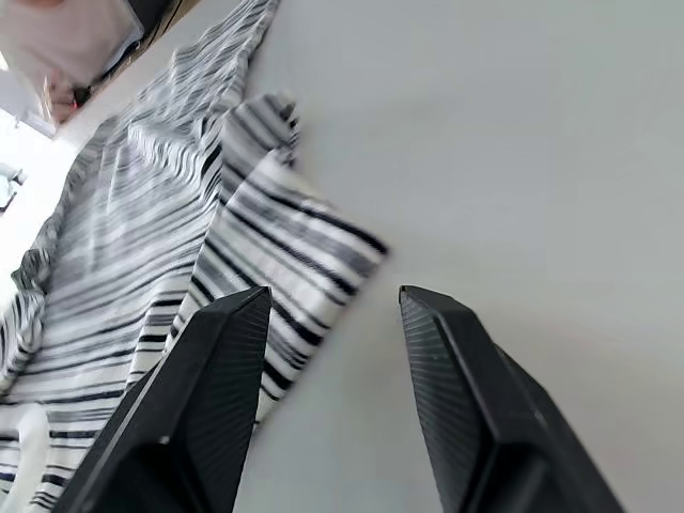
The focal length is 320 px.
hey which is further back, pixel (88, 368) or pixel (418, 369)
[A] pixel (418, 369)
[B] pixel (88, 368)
[B]
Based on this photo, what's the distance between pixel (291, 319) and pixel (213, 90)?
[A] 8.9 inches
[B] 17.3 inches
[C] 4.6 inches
[A]
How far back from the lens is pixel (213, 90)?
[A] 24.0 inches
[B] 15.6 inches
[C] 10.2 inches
[C]
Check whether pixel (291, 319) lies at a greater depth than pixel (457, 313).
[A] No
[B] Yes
[B]
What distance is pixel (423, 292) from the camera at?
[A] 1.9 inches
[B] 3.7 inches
[B]
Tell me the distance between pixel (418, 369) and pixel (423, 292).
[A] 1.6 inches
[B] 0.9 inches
[B]
